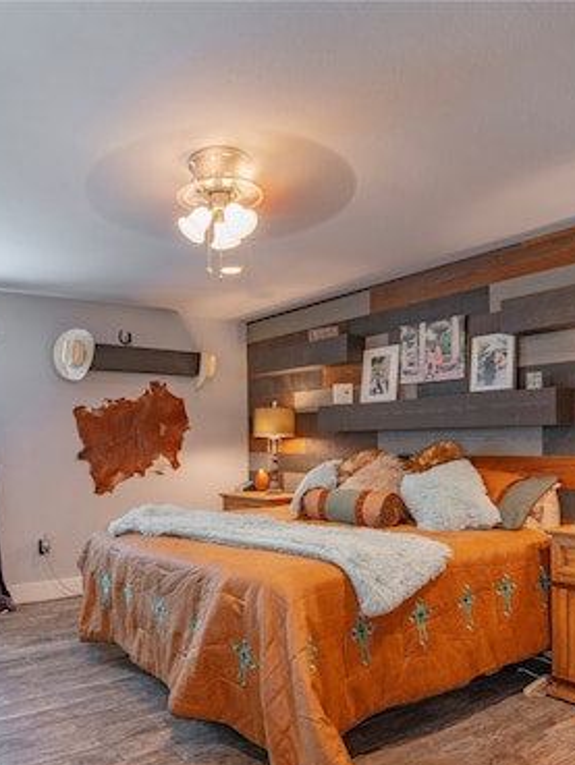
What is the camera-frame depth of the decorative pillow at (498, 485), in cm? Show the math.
Opposite edges: (480, 475), (526, 475)
Physical size parallel to the image plane ≈ 26.2 cm
Size in pixels = 526 − 480 = 46 px
Focal length ≈ 610 px
Distance from the camera = focal length × physical size ÷ size in pixels = 610 × 26.2 ÷ 46 = 347.4 cm
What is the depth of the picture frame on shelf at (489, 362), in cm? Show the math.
Opposite edges: (491, 333), (491, 391)
Physical size parallel to the image plane ≈ 34.8 cm
Size in pixels = 391 − 333 = 58 px
Distance from the camera = focal length × physical size ÷ size in pixels = 610 × 34.8 ÷ 58 = 366.0 cm
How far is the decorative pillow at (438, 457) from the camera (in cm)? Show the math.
Opposite edges: (405, 466), (462, 447)
Physical size parallel to the image plane ≈ 37.4 cm
Size in pixels = √((462 − 405)² + (466 − 447)²) = 60 px
Distance from the camera = focal length × physical size ÷ size in pixels = 610 × 37.4 ÷ 60 = 380.2 cm
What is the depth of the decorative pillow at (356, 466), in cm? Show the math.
Opposite edges: (337, 485), (382, 451)
Physical size parallel to the image plane ≈ 38.7 cm
Size in pixels = √((382 − 337)² + (485 − 451)²) = 56 px
Distance from the camera = focal length × physical size ÷ size in pixels = 610 × 38.7 ÷ 56 = 421.6 cm
